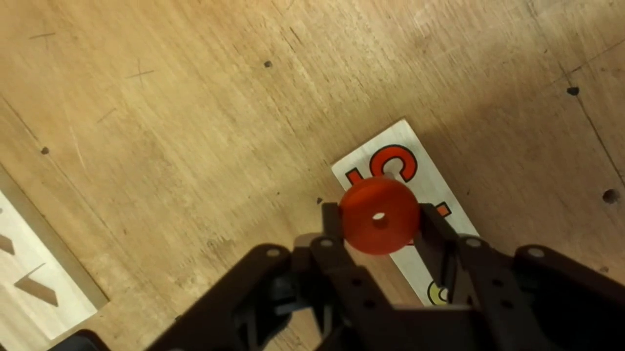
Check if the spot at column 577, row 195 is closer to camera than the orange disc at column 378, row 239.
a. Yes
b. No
b

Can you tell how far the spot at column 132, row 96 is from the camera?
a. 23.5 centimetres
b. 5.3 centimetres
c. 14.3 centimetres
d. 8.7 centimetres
a

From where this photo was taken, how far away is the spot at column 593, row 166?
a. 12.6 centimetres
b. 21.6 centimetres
b

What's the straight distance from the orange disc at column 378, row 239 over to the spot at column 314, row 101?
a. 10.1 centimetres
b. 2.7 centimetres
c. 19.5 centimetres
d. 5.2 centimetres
a

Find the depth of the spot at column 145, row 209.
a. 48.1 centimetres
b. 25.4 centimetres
b

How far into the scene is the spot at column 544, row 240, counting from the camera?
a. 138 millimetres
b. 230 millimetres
b

